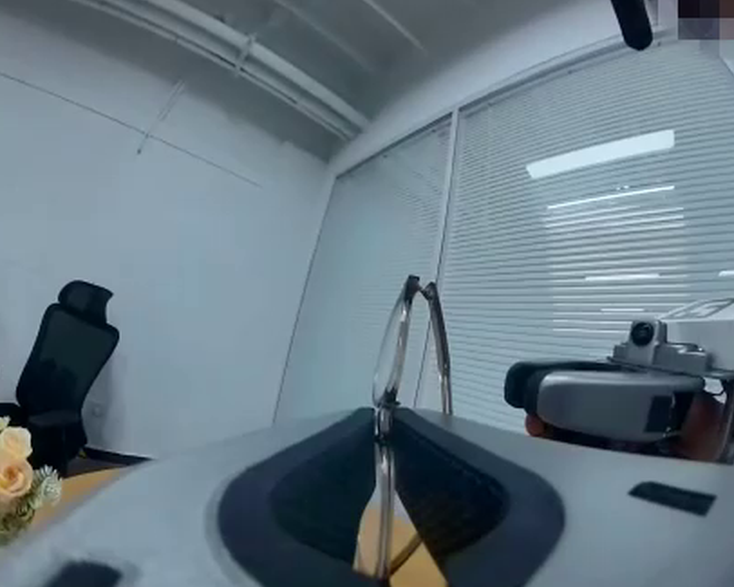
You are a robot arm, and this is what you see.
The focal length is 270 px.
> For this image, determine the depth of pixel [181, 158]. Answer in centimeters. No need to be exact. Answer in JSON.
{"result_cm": 152}
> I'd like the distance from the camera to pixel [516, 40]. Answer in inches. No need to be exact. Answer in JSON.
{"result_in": 36}
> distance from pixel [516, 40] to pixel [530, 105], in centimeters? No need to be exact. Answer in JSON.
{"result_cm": 52}
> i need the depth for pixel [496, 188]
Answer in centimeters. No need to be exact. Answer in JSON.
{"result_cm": 89}
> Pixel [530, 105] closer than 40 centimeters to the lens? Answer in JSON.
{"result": false}
